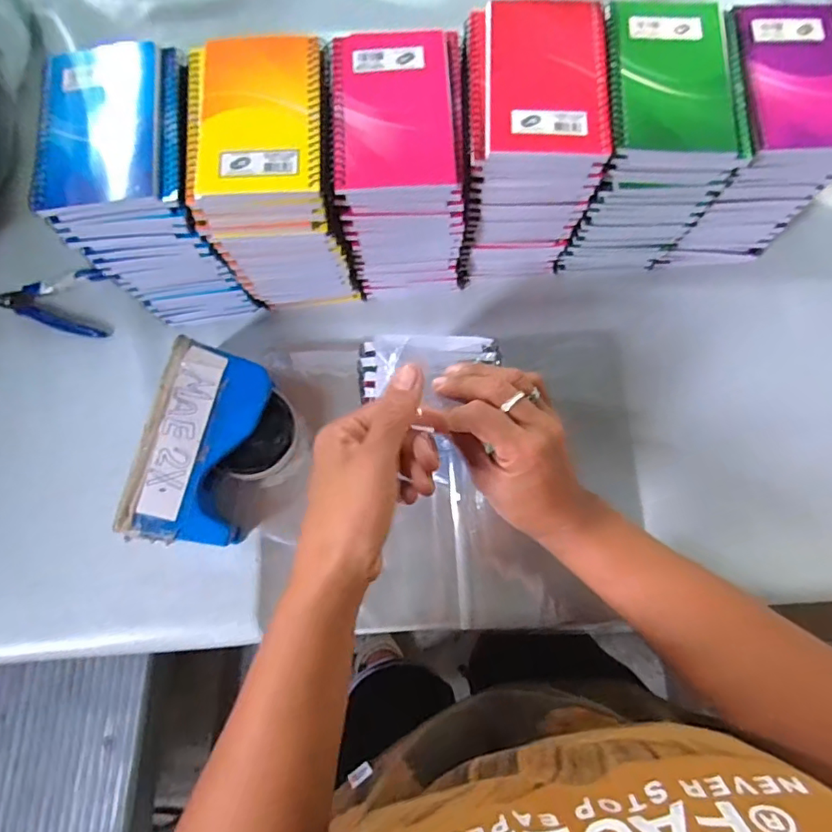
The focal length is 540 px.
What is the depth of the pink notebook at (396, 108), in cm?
38.0
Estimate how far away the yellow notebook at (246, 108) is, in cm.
36.7
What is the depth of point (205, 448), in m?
0.412
